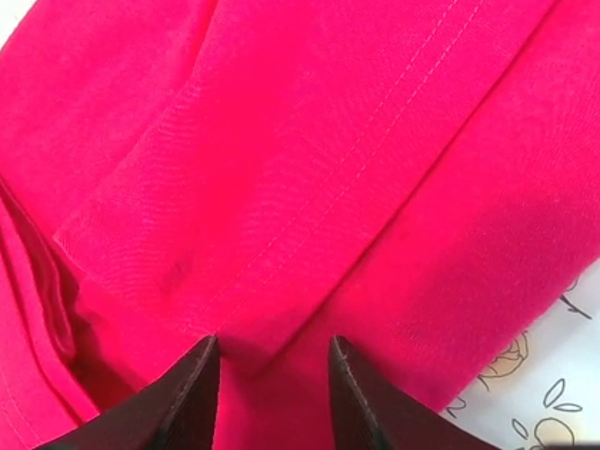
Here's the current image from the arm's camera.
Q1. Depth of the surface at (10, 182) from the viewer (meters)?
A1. 0.206

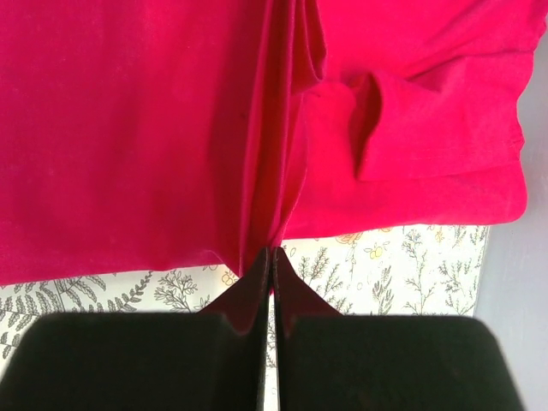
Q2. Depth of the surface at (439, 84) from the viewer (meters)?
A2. 0.237

